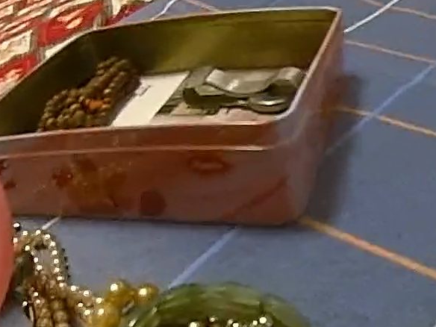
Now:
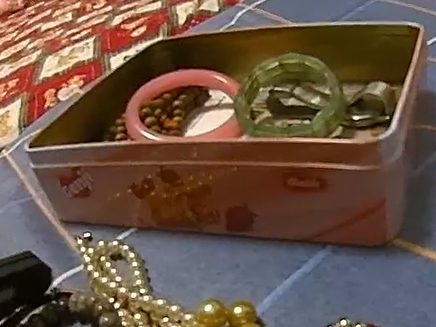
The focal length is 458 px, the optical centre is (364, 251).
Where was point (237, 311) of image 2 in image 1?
[143, 292]
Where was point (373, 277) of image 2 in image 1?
[277, 256]
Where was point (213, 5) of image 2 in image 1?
out of view
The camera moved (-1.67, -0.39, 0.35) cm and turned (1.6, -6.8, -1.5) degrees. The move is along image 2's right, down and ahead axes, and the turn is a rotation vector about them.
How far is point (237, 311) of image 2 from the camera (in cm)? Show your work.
Same point in image 1: (143, 292)
Lens distortion: too large to triangulate
Depth by eye ≈ 15.7 cm
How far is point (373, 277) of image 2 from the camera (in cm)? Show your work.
Same point in image 1: (277, 256)
Lens distortion: small
Corrected for the turn = (277, 256) rotated by (-1.6, 6.8, 1.5) degrees = (332, 267)
Parallax in x = 332 - 373 = -41 px
Pixels from centre = 332 - 364 = -32 px
Depth = (focal length · move right - pixels from centre · move ahead) / parallax = (458 · (-1.67) - (-32) · 0.35) / (-41) = (-764.86 - (-11.2)) / (-41) = -753.66 / (-41) = 18.4 cm
